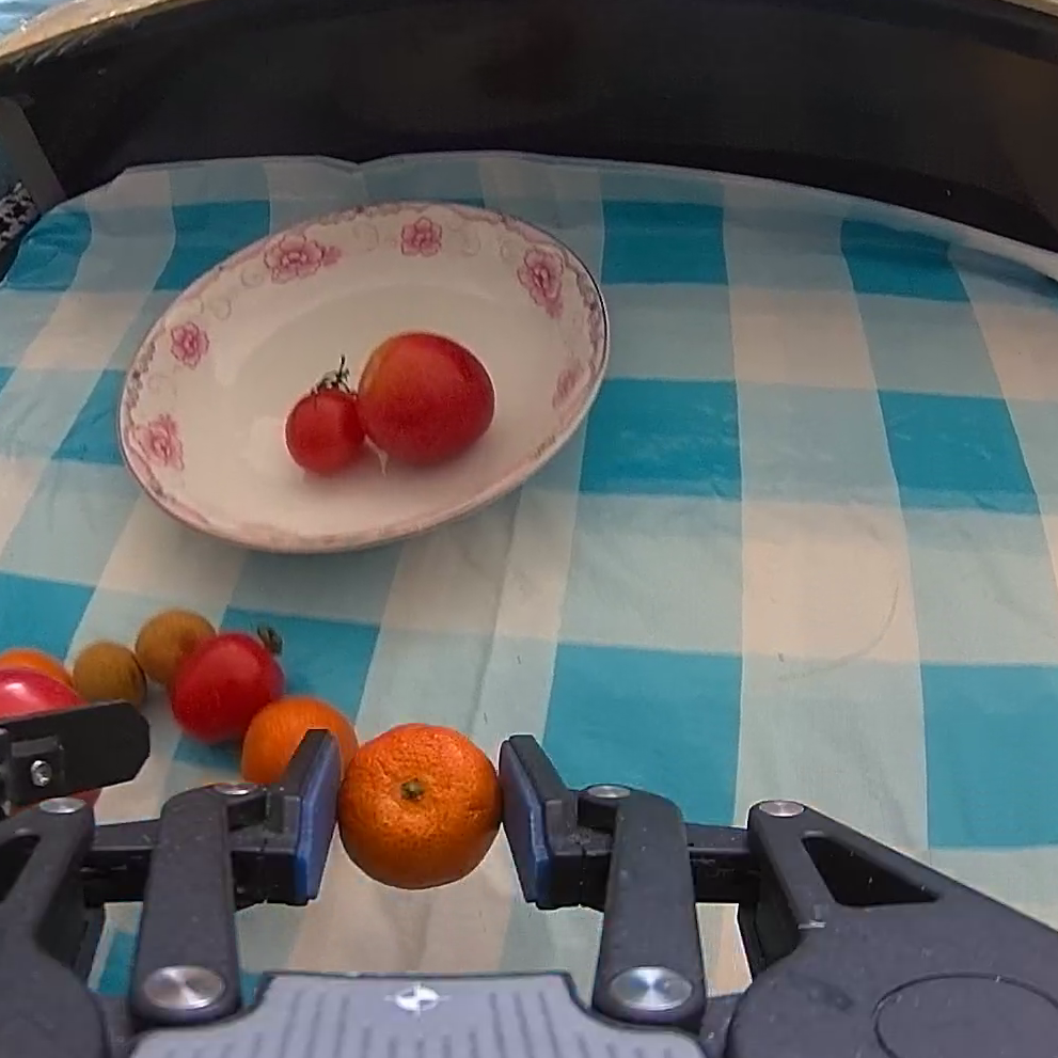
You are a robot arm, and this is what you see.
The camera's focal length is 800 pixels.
(1) The cherry tomato at pixel <321, 430> lands on which side, right or left, if the image is flipped top-to-bottom? Answer in JSON.
Solution: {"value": "left"}
(2) If the camera had to dodge the checked cloth at pixel <784, 596>, which way should it dodge, right or left? Answer in JSON.
Solution: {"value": "left"}
